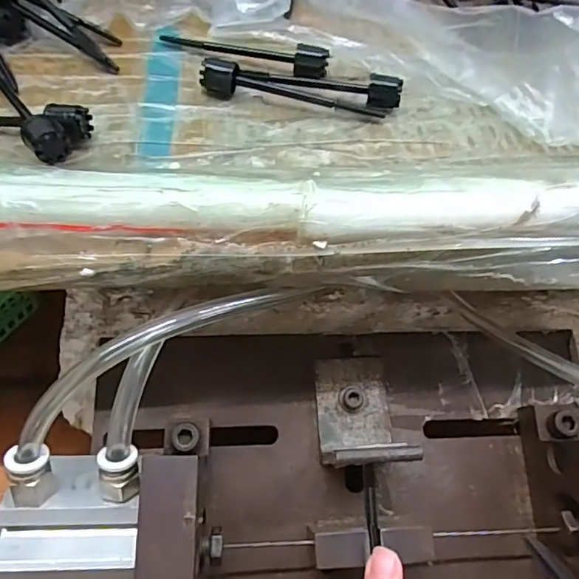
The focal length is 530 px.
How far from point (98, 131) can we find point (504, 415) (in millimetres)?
237

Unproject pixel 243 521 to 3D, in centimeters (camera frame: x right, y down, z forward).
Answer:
(-2.1, 10.6, 24.3)

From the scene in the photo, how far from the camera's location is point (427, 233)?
20.0 cm

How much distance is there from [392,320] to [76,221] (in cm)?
17.7

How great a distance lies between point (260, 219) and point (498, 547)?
193 mm

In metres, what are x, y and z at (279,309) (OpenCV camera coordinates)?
(-0.006, 0.011, 0.293)

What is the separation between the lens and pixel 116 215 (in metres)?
0.190

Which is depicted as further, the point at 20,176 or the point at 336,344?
the point at 336,344

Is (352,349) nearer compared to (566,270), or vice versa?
(566,270)

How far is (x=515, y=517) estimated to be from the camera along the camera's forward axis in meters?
0.253

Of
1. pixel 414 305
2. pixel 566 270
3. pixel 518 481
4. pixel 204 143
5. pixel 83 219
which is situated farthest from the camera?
pixel 414 305

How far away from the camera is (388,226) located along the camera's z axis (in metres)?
0.198

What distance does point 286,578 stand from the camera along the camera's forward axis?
24.0 cm

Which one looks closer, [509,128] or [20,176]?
[20,176]

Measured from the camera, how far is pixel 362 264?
0.203 meters

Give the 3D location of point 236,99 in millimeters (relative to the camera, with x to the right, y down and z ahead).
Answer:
(-26, -92, 257)

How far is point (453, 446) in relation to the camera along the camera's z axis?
0.263m

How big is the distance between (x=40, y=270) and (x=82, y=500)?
0.279 ft

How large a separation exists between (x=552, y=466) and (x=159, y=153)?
0.224 m

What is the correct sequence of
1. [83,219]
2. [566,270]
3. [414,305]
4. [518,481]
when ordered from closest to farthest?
[83,219], [566,270], [518,481], [414,305]

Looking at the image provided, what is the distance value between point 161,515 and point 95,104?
0.181m

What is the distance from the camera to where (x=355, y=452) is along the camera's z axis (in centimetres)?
21.0

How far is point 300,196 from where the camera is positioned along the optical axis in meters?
0.193
